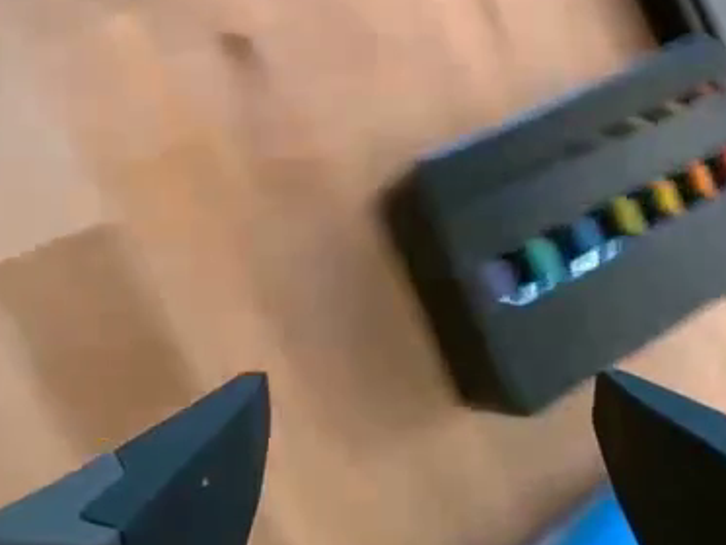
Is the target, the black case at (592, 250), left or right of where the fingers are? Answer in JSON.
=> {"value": "right"}
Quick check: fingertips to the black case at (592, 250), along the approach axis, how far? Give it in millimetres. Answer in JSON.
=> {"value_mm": 139}
